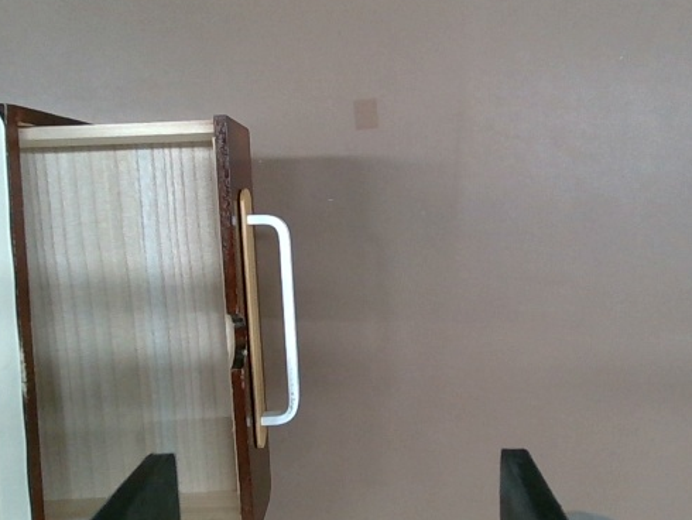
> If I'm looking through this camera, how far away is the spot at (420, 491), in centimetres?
59.6
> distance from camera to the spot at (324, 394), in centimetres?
59.0
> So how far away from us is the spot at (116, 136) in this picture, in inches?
15.8
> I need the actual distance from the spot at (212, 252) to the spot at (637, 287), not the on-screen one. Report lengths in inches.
16.5
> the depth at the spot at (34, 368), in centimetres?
41.3
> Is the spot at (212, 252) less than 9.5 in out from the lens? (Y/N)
N
